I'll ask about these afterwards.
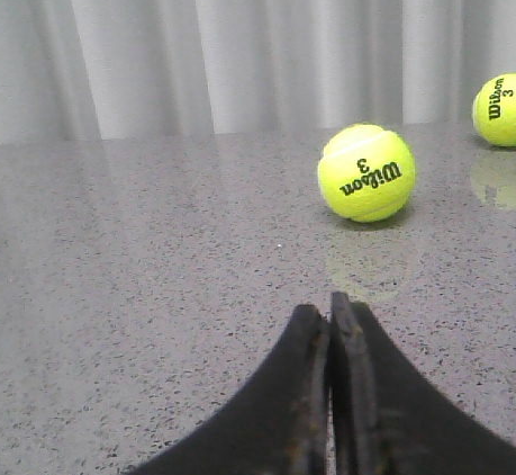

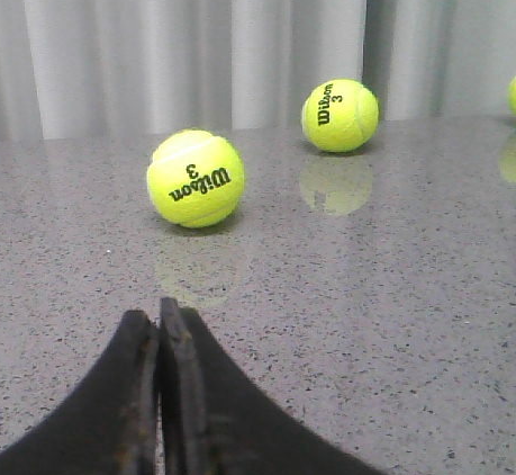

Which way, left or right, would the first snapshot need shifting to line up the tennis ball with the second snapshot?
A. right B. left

B. left

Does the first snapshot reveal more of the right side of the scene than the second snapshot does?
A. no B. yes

A. no

